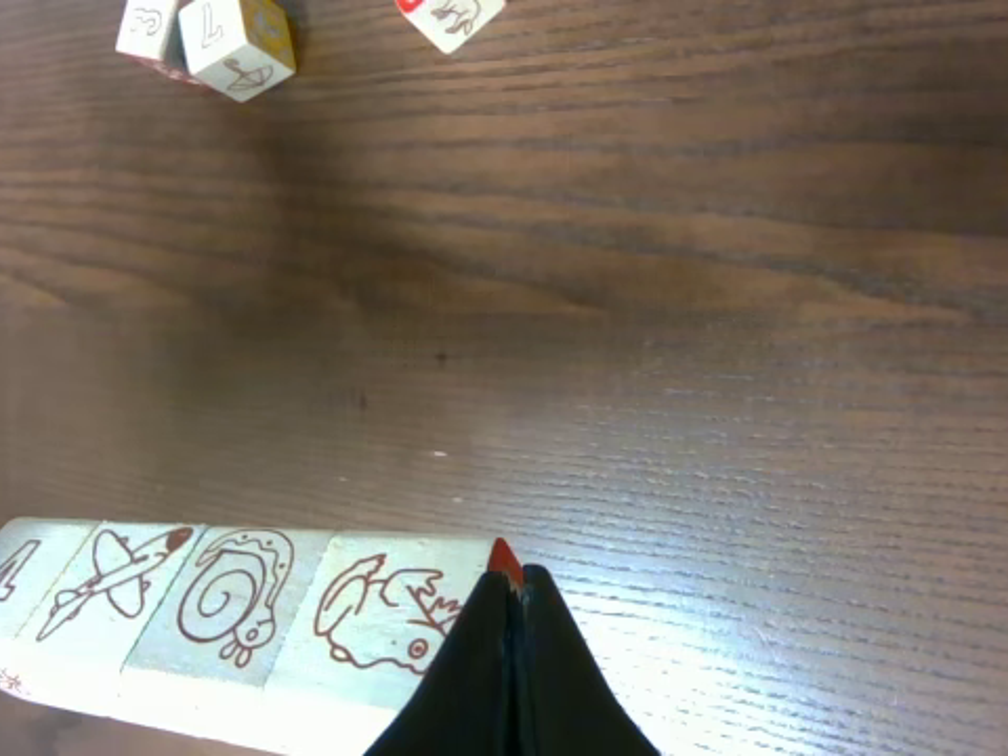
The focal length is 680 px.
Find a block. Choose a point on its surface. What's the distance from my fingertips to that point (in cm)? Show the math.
Where the fingertips would meet: pixel (494, 625), depth ~ 9.5 cm
Block: pixel (234, 30), depth ~ 25.4 cm
Forward = object depth - fingertip depth = 25.4 - 9.5 = 15.9 cm
Right of the fingertips ~ -9.8 cm
Down from the fingertips ~ -16.4 cm
Distance = sqrt(forward**2 + right**2 + down**2) = sqrt(15.9**2 + (-9.8)**2 + (-16.4)**2) = 24.9 cm
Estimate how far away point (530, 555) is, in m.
0.233
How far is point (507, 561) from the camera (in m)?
0.109
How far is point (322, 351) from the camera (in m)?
0.270
